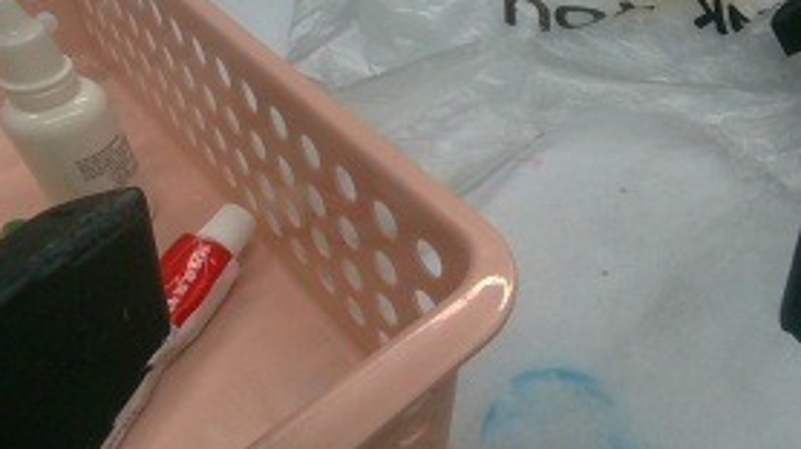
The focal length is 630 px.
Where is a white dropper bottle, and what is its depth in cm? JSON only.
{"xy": [59, 119], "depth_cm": 18.5}
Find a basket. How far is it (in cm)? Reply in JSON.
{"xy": [289, 433], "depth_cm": 8.9}
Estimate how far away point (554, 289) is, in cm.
21.1
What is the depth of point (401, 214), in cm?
13.0
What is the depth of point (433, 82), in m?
0.289
